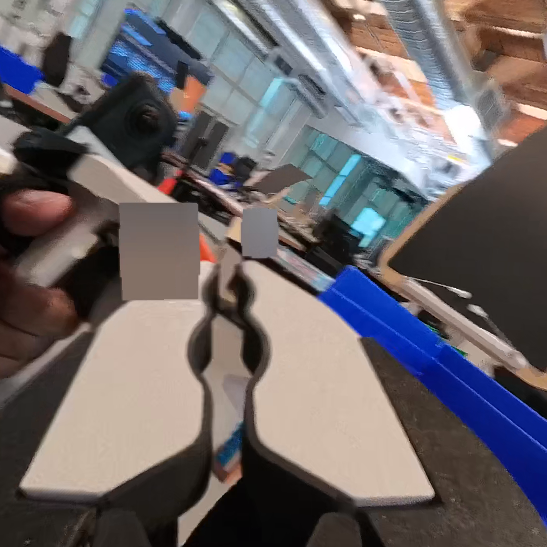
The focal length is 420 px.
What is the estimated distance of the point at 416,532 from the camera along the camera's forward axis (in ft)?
0.199

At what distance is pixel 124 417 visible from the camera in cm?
7.2

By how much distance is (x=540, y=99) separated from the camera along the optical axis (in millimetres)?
4720

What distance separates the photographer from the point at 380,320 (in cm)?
43.3

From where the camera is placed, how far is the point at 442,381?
1.801 ft

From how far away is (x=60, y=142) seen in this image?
17.0 cm

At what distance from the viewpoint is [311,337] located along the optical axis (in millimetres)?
97

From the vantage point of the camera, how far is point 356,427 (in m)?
0.076
